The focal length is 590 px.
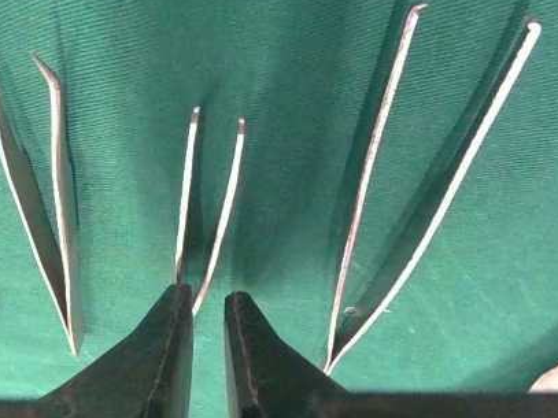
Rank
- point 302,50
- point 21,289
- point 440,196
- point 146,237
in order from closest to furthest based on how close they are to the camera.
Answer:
point 302,50, point 440,196, point 146,237, point 21,289

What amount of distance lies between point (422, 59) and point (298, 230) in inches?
1.95

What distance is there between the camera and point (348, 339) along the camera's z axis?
0.15m

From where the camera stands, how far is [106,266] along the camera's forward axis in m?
0.15

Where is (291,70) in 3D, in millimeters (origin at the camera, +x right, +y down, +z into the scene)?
(2, -23, 100)

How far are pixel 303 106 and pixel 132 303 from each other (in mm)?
86

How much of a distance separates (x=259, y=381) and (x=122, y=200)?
0.199 ft

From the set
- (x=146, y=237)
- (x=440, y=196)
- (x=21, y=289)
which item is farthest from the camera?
(x=21, y=289)

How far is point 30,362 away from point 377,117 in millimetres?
162

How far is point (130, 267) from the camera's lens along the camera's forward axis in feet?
0.49

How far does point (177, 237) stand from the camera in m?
0.13

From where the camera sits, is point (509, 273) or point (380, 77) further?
point (509, 273)

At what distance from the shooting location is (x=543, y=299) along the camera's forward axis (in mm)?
149

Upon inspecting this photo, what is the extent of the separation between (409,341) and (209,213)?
0.244ft

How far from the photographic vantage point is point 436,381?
0.19m

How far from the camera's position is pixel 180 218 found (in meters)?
0.13

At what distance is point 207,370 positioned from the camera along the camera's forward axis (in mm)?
194

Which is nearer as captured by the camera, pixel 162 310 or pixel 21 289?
pixel 162 310

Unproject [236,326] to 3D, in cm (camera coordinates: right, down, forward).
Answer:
(-0.8, 2.3, 11.3)

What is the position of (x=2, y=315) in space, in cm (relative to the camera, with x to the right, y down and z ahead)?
(-8.7, 3.4, 17.7)

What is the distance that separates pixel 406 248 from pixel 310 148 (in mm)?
33

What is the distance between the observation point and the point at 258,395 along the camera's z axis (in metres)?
0.08
